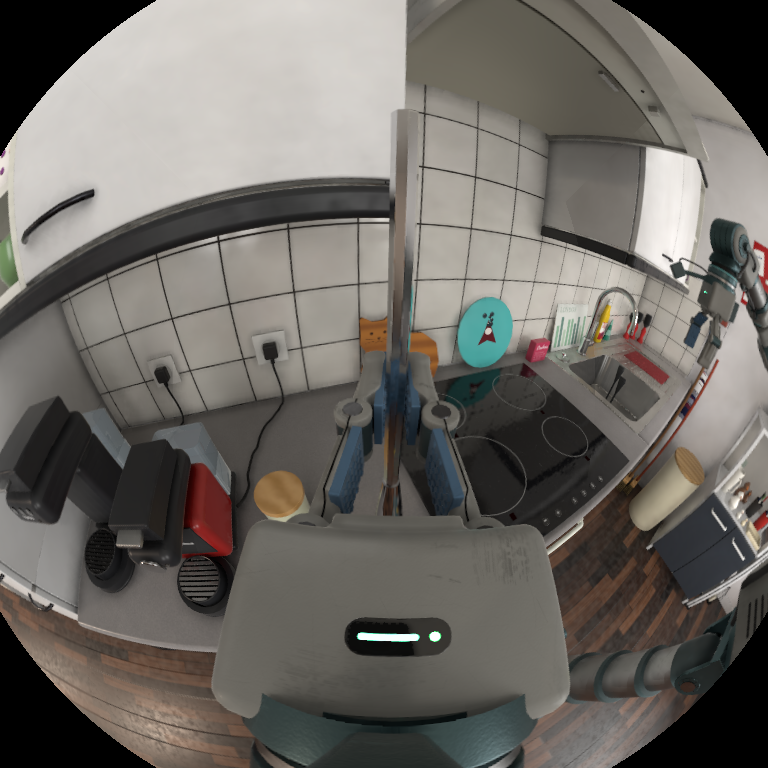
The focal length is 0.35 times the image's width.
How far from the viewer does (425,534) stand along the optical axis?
52 mm

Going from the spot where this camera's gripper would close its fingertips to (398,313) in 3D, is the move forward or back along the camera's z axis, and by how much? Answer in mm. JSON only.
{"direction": "back", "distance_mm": 35}

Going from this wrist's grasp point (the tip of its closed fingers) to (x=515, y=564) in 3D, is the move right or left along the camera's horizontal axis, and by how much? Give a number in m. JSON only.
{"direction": "right", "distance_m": 0.022}

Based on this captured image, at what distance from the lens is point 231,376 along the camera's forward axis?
0.633 metres

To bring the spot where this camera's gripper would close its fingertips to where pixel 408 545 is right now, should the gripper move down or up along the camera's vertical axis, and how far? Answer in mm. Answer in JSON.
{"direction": "down", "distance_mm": 32}

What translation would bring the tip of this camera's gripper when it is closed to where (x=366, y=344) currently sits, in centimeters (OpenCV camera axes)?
(-5.2, -10.4, 55.9)

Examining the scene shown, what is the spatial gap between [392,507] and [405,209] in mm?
184

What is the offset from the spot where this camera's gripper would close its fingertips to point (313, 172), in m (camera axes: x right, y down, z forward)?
(-0.073, -0.201, 0.057)

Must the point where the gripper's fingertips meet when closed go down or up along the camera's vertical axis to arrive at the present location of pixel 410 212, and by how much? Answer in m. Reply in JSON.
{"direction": "up", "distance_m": 0.059}

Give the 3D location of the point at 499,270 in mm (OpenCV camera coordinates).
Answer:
(356, -349, 725)

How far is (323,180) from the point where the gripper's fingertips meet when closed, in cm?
22.7

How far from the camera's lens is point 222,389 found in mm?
642

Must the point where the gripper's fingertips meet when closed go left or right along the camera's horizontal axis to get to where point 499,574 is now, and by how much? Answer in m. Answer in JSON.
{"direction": "right", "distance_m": 0.017}

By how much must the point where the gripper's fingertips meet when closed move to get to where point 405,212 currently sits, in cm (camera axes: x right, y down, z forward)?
(0.1, -5.9, -5.9)

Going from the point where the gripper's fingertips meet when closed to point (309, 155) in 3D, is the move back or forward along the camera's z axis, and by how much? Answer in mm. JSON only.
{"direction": "forward", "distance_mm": 45}

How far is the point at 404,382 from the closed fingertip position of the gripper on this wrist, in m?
0.015

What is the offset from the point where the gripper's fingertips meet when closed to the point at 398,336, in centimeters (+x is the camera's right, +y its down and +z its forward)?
(0.0, -2.0, -2.9)

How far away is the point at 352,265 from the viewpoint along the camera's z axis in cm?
58.6
